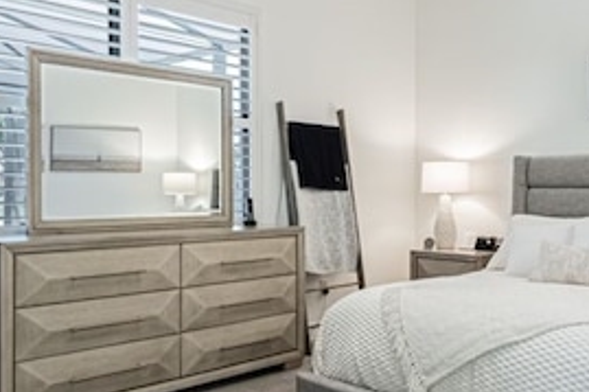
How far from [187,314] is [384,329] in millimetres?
1207

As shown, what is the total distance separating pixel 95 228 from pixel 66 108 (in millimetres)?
625

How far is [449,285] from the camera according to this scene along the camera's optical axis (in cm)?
320

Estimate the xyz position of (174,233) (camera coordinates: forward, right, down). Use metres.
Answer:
(3.64, -0.59, 0.20)

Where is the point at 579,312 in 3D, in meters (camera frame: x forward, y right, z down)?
(2.40, 1.09, 0.45)

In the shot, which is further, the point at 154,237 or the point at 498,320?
the point at 154,237

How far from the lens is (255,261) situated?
3.93 meters

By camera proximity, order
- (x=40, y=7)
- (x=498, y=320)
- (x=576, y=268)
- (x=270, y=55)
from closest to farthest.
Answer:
(x=498, y=320), (x=576, y=268), (x=40, y=7), (x=270, y=55)

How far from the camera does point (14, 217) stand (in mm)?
3650

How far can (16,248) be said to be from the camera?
3132 millimetres

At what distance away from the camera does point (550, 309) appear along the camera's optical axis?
2478 mm

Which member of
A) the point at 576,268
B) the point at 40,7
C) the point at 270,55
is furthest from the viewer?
the point at 270,55

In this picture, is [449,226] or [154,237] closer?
[154,237]

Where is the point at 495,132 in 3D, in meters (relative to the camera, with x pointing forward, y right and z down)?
(4.86, 1.53, -0.48)

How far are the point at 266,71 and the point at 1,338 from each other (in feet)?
7.49

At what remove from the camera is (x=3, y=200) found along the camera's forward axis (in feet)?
11.9

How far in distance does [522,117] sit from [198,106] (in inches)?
90.0

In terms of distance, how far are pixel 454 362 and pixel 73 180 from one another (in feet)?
7.12

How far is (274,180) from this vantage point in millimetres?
4604

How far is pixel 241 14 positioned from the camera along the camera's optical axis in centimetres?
445

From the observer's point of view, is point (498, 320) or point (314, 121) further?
point (314, 121)

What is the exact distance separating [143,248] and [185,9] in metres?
1.54

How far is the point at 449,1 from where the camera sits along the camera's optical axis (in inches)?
205
